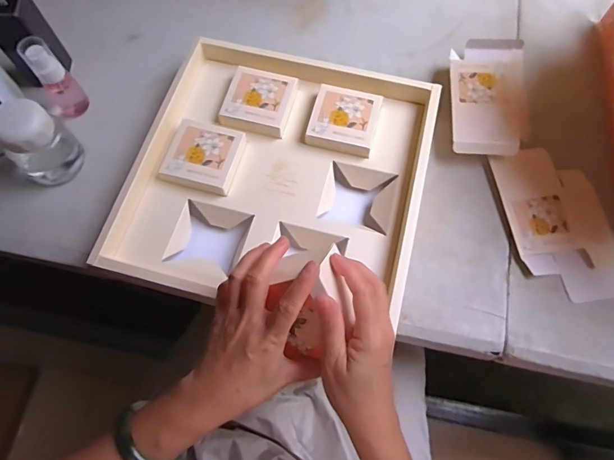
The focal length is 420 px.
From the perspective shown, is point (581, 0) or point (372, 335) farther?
point (581, 0)

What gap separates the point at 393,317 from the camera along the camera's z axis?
0.448 metres

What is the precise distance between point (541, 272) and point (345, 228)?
0.812 feet

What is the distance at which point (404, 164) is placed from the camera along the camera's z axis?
54.7 cm

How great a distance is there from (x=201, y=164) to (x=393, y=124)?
25.9 centimetres

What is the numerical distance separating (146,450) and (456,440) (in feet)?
3.269

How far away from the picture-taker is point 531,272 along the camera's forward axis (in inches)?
20.48

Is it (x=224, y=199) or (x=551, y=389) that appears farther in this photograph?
(x=551, y=389)

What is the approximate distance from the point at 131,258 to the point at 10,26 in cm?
33.2

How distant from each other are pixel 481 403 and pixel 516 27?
3.027 feet

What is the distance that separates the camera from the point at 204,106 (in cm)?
58.2

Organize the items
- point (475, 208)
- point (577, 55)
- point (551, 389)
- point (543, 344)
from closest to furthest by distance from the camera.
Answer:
point (543, 344), point (475, 208), point (577, 55), point (551, 389)

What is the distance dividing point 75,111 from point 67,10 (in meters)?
0.171

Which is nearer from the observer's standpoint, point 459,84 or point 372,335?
point 372,335

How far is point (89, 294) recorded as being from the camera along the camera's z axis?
1.257m

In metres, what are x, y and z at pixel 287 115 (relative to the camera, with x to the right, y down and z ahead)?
(-0.026, -0.155, 0.572)

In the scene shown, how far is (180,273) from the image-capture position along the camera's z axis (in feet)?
1.680

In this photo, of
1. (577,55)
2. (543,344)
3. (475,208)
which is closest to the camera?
(543,344)

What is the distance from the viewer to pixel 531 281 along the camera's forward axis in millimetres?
521

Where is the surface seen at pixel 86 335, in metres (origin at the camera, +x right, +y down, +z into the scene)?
(-0.652, 0.312, 1.254)

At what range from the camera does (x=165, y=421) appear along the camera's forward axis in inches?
14.05

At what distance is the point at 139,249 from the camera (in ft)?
1.654

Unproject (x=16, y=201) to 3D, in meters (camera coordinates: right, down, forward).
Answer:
(-0.394, -0.038, 0.574)
